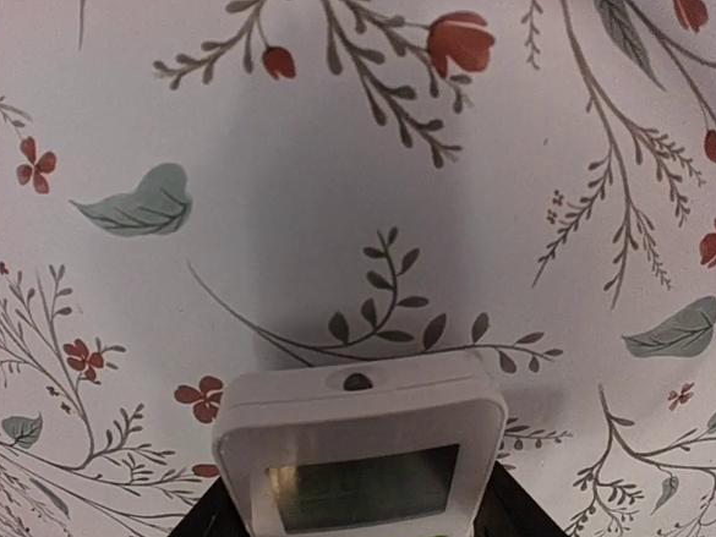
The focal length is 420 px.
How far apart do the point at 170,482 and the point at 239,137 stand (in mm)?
105

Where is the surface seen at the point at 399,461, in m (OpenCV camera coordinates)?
(0.008, 0.036, 0.072)

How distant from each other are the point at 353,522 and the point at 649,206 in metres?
0.092

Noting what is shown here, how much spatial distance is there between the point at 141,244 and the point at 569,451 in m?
0.123

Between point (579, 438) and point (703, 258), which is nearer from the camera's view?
point (703, 258)

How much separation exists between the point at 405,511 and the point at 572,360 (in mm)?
51

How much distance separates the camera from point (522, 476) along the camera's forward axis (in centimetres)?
10.7

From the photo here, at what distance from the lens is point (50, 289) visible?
8.2 centimetres

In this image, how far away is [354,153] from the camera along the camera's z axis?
0.230 feet

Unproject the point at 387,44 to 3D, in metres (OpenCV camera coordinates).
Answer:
(0.005, -0.037, 0.062)

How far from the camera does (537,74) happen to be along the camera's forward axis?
6.3 cm

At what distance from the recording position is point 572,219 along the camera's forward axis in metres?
0.074

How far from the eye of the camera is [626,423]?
9.9cm

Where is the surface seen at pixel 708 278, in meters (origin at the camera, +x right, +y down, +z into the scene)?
(0.088, 0.002, 0.080)

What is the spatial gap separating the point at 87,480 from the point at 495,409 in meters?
0.138

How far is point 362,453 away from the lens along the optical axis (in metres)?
0.070

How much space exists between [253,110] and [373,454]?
64mm

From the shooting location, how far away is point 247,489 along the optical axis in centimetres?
7.0

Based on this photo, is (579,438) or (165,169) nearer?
(165,169)

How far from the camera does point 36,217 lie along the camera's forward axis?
0.074 m

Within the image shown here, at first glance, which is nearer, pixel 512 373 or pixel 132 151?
pixel 132 151
